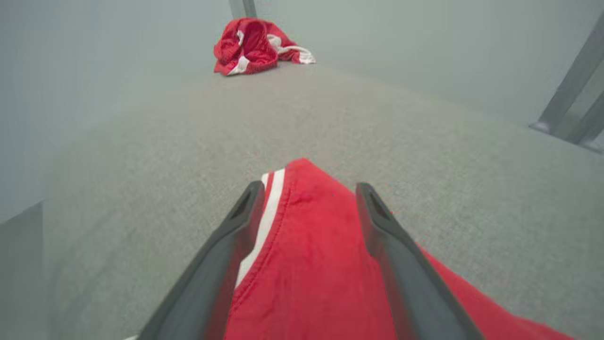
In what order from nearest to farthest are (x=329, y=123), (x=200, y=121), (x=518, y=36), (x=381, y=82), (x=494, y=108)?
1. (x=329, y=123)
2. (x=200, y=121)
3. (x=381, y=82)
4. (x=518, y=36)
5. (x=494, y=108)

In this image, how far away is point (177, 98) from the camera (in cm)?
40.1

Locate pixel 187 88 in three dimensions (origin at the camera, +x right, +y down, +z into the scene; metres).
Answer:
(-0.214, -0.150, 0.432)

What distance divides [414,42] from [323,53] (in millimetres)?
310

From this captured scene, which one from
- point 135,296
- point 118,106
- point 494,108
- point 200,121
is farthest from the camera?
point 118,106

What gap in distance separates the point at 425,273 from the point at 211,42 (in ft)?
3.105

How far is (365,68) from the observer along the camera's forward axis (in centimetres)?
68.8

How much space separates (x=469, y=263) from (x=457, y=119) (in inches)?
7.32

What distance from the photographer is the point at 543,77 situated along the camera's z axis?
416mm

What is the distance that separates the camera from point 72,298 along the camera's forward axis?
0.184 meters

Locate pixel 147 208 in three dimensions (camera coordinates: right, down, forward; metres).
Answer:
(-0.152, 0.038, 0.227)

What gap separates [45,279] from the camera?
0.205m

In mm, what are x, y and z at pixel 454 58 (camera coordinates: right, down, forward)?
(340, -246, 511)

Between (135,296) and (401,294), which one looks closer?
(401,294)

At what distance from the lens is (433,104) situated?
0.300 meters

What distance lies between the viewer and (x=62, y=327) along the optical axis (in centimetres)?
17.1

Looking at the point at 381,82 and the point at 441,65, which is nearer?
the point at 381,82

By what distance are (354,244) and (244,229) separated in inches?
3.13

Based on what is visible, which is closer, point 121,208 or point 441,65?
point 121,208

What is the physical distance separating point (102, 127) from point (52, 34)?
0.435 meters

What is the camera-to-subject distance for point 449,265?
0.148m

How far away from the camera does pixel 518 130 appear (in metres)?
0.250

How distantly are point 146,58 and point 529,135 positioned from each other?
90.8cm
